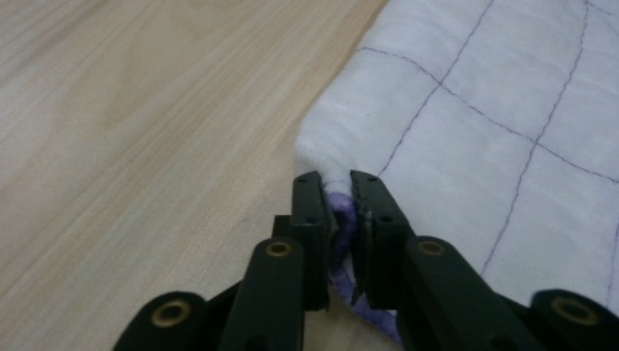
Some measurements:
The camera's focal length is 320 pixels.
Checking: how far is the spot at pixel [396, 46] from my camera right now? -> approximately 13.6 cm
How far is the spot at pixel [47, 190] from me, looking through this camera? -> approximately 11.4 cm
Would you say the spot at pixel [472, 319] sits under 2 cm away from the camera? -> no
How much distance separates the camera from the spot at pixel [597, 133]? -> approximately 13.8 cm
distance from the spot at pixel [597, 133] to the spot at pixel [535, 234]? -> approximately 6.1 cm
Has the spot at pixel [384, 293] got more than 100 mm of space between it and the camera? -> no
